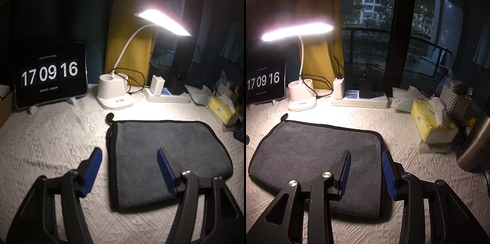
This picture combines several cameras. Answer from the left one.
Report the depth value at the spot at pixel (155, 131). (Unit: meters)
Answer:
About 0.267 meters
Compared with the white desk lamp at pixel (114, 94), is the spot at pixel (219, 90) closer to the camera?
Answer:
No
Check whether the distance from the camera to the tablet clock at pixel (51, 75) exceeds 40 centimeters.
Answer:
No
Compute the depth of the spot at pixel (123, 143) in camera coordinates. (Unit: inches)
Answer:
About 8.8 inches
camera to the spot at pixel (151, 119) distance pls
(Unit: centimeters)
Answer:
About 31.1 centimeters
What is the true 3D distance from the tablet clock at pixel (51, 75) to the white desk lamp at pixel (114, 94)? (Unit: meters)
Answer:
About 0.208 meters
